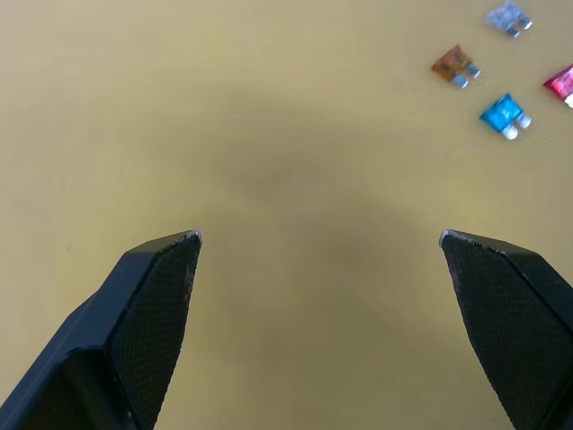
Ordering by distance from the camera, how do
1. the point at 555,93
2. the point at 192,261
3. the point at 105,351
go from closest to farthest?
the point at 105,351, the point at 192,261, the point at 555,93

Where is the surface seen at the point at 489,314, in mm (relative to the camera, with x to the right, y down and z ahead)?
(45, 22, 79)

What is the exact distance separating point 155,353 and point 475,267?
75mm

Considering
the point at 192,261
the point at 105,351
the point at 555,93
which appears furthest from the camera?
the point at 555,93

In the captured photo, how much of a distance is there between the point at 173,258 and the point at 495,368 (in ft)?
0.246

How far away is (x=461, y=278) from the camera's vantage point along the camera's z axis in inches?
3.70

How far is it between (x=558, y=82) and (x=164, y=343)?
0.211 meters

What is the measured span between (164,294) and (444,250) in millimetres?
77

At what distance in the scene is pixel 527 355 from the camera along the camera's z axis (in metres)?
0.067

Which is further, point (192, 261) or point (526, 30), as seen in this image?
point (526, 30)

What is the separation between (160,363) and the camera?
2.90 inches

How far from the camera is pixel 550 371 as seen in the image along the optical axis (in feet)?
0.204

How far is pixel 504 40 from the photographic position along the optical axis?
0.637 ft

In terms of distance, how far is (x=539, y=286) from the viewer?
66 millimetres

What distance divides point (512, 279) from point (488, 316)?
12 millimetres

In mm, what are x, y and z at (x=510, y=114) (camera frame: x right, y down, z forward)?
(108, -49, 172)

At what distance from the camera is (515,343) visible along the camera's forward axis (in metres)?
0.070

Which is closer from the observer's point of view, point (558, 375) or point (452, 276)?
point (558, 375)

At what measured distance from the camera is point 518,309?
0.069m

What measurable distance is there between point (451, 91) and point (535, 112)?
42 mm

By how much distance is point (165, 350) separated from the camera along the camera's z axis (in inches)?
3.01

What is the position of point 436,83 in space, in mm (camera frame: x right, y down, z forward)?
(79, -69, 187)

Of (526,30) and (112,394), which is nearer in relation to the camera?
(112,394)
